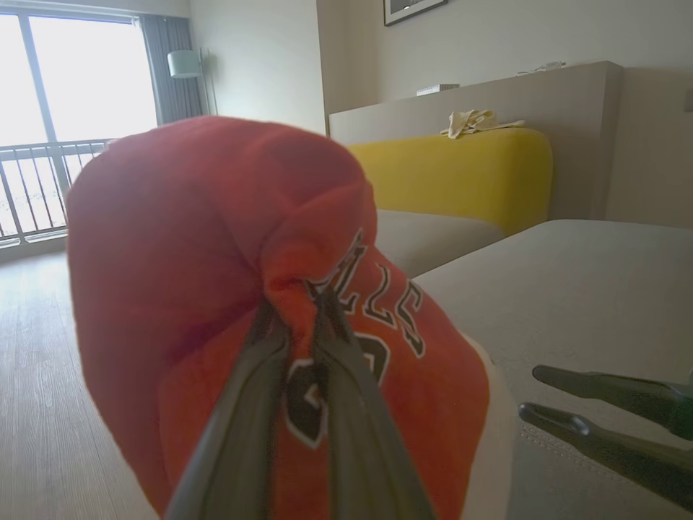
The spot at pixel (396, 154) sits 1.59 m from the camera.
Measured from the camera, the closer of the spot at pixel (593, 107) and the spot at pixel (242, 22) is the spot at pixel (593, 107).
In camera coordinates, the spot at pixel (405, 165) has a depth of 1.56 m.
From the viewpoint of this photo, the spot at pixel (41, 376) is 1.10 m away.
The estimated distance from the spot at pixel (593, 107) to the spot at pixel (41, 376) is 2.12 m.
From the viewpoint of this photo, the spot at pixel (408, 43) is 2.07 m away.
A string stretched from the spot at pixel (396, 154) to the spot at pixel (518, 238) would measure 0.78 m.
